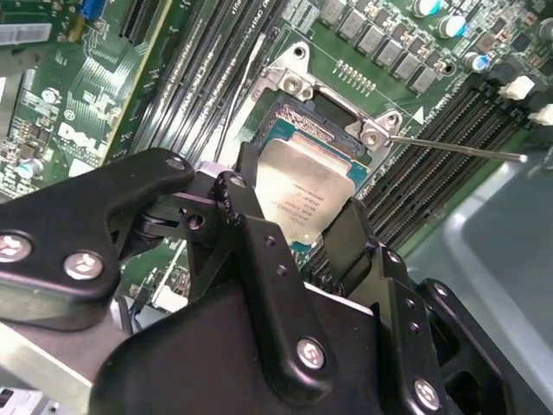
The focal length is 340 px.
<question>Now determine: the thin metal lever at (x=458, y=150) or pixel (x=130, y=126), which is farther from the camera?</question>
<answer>Pixel (x=130, y=126)</answer>
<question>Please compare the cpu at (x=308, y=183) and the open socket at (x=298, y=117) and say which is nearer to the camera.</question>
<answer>The cpu</answer>
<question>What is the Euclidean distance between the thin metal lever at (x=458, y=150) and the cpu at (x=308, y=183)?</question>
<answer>Approx. 0.06m</answer>
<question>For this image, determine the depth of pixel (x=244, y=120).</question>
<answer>Approx. 0.17m</answer>
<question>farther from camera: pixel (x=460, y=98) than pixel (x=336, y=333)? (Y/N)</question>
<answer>Y</answer>
